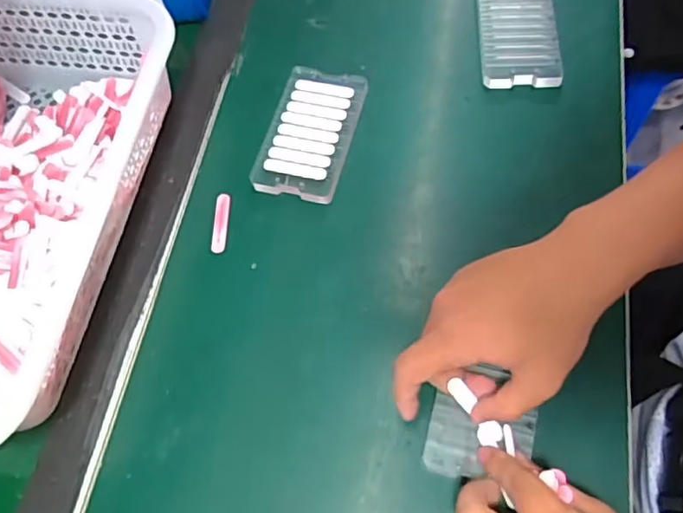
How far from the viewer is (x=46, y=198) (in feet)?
1.52

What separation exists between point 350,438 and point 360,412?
0.02 m

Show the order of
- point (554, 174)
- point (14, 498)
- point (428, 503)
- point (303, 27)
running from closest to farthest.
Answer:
point (428, 503), point (14, 498), point (554, 174), point (303, 27)

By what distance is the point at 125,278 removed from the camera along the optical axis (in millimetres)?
478

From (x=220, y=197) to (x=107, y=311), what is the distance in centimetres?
12.0

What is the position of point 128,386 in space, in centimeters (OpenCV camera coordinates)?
(-14.9, 9.1, 44.8)

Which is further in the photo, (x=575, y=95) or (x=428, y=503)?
(x=575, y=95)

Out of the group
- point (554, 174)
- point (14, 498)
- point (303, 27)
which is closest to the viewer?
point (14, 498)

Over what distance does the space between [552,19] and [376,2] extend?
0.552 feet

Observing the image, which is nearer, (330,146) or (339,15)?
(330,146)

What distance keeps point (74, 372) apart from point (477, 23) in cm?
44.8

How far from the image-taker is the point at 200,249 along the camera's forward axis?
19.15 inches

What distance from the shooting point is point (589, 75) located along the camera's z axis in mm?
515

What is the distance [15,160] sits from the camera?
49.6 cm

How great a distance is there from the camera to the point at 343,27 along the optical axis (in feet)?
1.84

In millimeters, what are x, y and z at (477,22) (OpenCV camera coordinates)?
(129, -221, 551)

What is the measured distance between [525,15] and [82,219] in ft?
1.36

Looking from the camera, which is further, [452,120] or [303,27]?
[303,27]

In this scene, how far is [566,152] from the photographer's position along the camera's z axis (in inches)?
19.48

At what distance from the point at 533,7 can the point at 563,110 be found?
109 millimetres

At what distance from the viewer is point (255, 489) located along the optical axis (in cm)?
40.5

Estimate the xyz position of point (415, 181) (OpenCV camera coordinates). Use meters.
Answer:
(0.062, -0.062, 0.490)

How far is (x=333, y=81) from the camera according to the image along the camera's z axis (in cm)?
52.7
